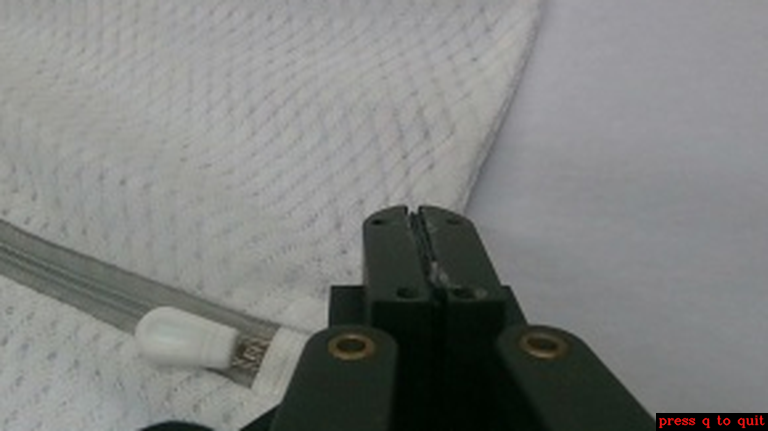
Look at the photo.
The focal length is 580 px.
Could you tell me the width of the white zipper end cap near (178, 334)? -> 1.0 centimeters
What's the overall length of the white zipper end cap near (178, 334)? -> 2.0 centimeters
